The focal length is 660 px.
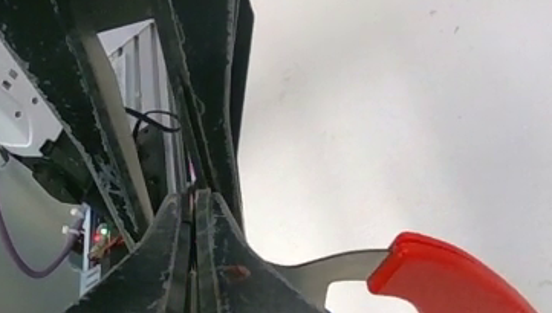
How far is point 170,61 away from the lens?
14.9 cm

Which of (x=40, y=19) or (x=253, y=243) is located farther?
(x=253, y=243)

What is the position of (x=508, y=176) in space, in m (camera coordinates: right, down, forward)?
(0.148, 0.012, 0.445)

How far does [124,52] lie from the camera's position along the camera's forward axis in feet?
2.840

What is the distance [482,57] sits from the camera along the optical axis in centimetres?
51.3

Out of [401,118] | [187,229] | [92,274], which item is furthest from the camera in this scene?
[92,274]

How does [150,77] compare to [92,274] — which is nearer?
[92,274]

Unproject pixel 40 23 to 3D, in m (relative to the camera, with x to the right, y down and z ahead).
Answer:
(-0.051, -0.029, 0.136)

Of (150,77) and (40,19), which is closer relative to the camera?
(40,19)

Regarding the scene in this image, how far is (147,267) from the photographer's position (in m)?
0.096

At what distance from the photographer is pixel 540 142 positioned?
0.445 m

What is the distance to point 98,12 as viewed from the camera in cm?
14.9

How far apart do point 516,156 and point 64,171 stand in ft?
1.280

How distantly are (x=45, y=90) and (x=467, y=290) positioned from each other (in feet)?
0.359

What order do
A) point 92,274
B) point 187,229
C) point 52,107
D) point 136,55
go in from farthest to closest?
point 136,55 → point 92,274 → point 52,107 → point 187,229

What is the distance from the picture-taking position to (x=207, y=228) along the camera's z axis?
0.116 metres

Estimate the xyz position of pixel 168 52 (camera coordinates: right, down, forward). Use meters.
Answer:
(-0.025, -0.024, 0.147)

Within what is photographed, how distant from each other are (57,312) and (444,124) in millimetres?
414

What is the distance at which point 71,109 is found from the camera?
14.7cm

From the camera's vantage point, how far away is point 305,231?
521mm

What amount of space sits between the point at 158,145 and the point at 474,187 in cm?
35.0

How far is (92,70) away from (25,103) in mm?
445

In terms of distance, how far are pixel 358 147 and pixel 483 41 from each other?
0.124 m
